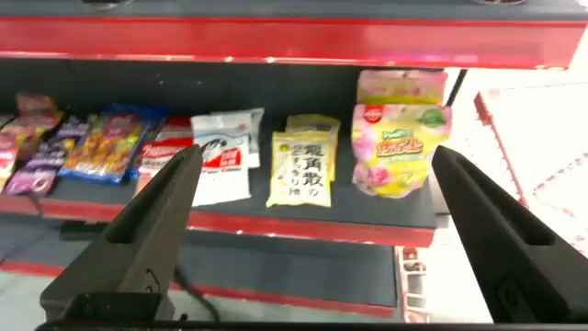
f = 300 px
Query: Depth reading at the pink pouch located at (x=402, y=146)?
Result: 0.545m
Query: Tell me if the yellow packet located at (x=301, y=169) would slide into a 0.059m opening without touching the sides. (yes/no)
Result: No
Query: What's the camera's distance to the yellow packet located at (x=301, y=169)?
Result: 0.659m
